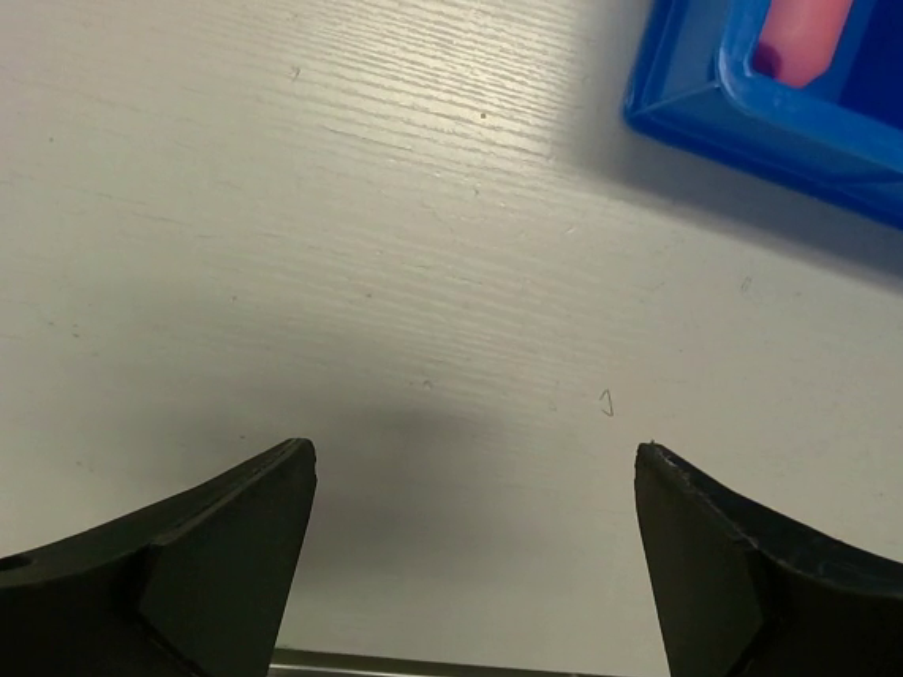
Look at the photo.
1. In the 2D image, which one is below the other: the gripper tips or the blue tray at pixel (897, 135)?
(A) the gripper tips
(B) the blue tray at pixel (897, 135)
A
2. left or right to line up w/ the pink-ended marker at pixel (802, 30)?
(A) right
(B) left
A
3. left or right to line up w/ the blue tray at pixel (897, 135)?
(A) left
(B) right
B
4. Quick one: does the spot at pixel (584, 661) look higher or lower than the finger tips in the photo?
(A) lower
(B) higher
A
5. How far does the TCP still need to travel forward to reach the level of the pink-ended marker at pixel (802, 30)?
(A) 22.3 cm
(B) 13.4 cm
B
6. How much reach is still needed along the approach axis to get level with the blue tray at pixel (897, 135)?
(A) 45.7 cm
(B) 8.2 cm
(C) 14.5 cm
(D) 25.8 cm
B
